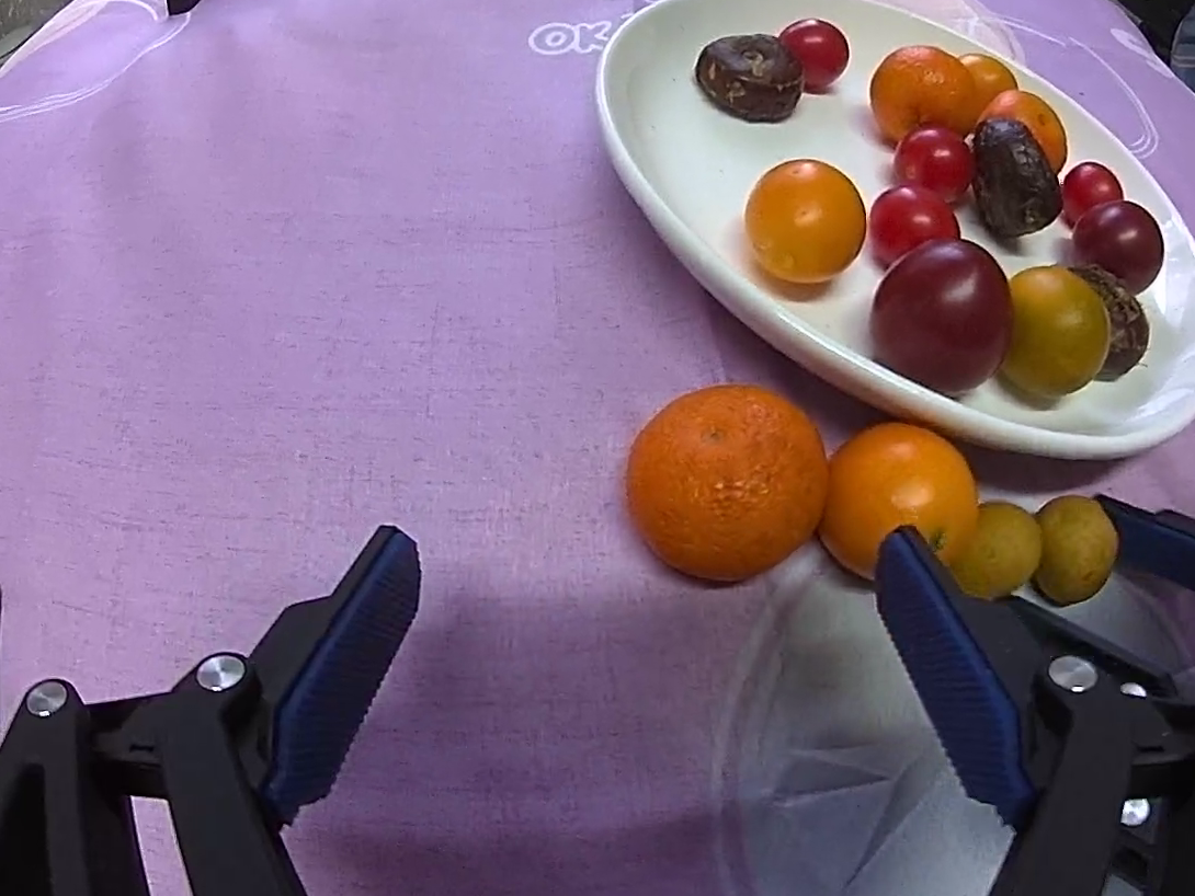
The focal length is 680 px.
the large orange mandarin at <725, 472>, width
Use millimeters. 42 mm wide.
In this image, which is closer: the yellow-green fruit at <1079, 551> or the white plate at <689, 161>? Going with the yellow-green fruit.
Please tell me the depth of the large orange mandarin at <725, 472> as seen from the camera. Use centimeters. 13.3 cm or so.
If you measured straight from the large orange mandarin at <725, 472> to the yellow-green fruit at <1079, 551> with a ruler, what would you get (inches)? Roughly 3.9 in.
